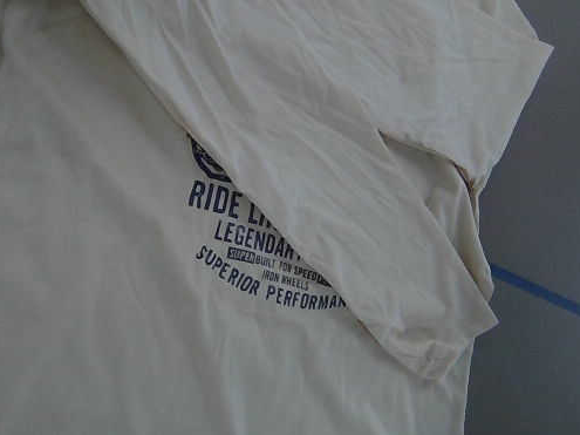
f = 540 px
> Please estimate how far the point at 101,244 lies from the point at 257,120. Answer in metres.
~0.130 m
> What depth would a depth sensor at the camera report for the point at 101,244 in metres?
~0.299 m
> Camera-to-point at 437,222 range in metres?
~0.434 m
